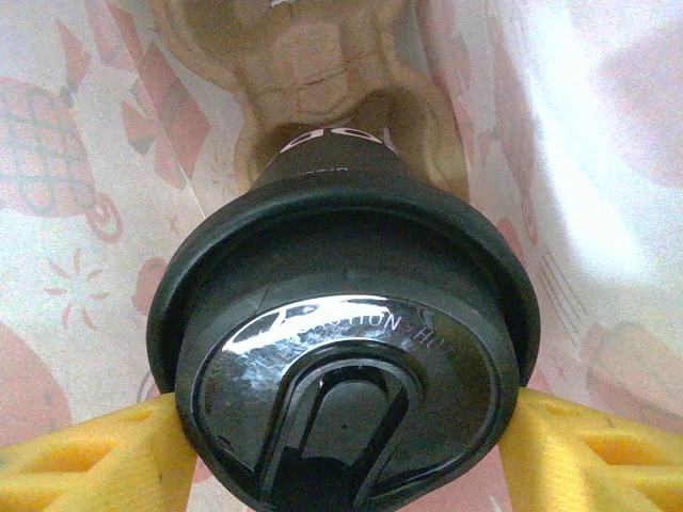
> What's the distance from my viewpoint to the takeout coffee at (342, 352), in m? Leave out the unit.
0.073
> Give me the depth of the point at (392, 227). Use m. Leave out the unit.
0.079
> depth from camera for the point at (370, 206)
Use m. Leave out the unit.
0.080
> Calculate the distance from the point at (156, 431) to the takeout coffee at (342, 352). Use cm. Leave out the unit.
3.7
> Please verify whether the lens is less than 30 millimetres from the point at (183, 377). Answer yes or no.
No
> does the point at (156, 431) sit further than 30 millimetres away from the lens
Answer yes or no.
Yes
